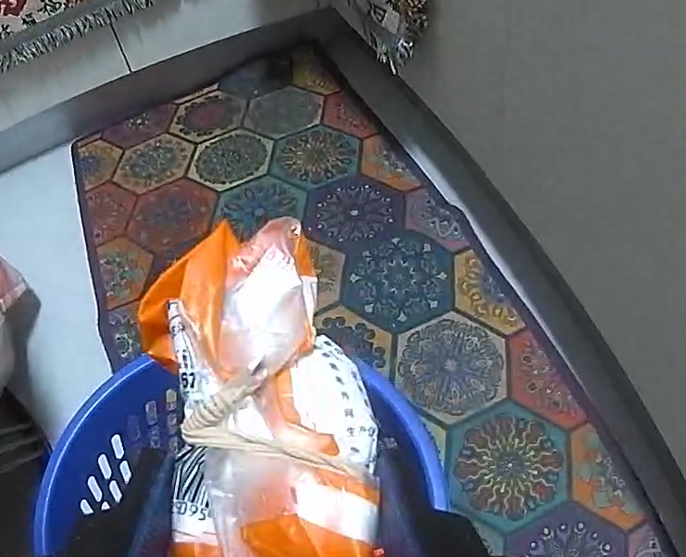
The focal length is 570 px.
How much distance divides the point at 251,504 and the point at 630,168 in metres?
0.40

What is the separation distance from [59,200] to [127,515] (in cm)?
86.9

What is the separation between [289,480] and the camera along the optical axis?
0.360 feet

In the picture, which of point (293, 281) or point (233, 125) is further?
point (233, 125)

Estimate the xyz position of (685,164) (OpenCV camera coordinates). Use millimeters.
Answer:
(236, -80, 332)

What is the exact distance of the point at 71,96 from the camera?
0.84 m

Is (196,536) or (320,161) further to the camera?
(320,161)

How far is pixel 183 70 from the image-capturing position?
90.5cm

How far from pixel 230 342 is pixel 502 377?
1.727 ft

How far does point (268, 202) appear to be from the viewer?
0.78 meters

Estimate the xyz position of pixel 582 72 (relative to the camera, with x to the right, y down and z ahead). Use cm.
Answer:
(19.3, -16.3, 40.2)

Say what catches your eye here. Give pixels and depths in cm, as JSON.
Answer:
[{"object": "blue basket", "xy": [97, 458], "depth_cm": 35.2}, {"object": "patterned rug", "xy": [377, 247], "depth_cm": 72.0}]

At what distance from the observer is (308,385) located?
0.412 feet

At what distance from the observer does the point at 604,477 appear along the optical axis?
52.6cm

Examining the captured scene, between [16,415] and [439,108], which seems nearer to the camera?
[16,415]

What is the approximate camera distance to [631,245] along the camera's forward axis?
0.43m

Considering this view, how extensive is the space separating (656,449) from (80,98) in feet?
3.13

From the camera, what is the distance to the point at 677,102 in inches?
12.48
